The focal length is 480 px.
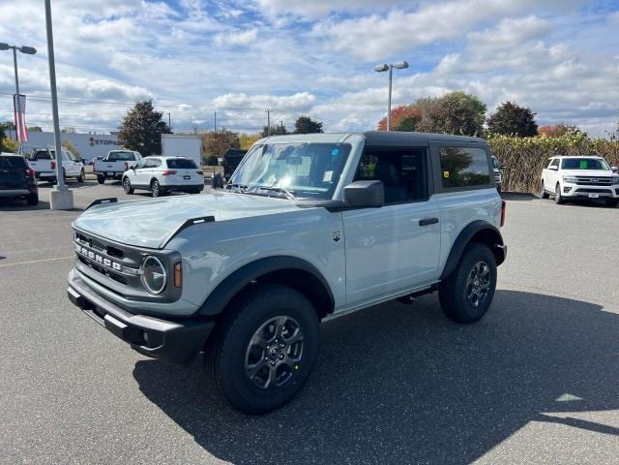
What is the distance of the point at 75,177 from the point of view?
27031mm

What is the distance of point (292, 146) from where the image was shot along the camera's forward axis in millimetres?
4312

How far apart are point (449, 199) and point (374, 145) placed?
3.55 feet

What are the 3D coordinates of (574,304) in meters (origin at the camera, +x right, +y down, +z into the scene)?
(3.17, 0.86, 5.68)

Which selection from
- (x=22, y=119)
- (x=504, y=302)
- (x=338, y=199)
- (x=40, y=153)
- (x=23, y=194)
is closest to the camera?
(x=338, y=199)

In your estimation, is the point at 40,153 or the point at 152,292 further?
the point at 40,153

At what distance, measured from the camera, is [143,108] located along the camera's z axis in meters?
53.9

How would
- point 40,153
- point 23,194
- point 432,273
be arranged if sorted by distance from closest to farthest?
point 432,273
point 23,194
point 40,153

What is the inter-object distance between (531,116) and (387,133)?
52.5 m

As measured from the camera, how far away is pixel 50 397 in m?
3.43

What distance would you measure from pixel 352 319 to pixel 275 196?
6.13 feet

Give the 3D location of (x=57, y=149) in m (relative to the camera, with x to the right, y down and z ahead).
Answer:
(-7.78, -2.55, 14.70)

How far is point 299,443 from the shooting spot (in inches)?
115

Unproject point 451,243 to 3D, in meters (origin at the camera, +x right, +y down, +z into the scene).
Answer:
(1.38, 0.11, 4.65)

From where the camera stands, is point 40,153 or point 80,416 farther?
point 40,153

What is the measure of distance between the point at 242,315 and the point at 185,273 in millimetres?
477

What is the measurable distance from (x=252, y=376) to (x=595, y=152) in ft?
78.1

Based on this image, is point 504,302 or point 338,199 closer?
point 338,199

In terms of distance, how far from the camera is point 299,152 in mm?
4180

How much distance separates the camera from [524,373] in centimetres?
387

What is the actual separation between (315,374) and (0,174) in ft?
48.4

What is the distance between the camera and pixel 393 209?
4047 mm

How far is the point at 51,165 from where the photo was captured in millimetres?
23391
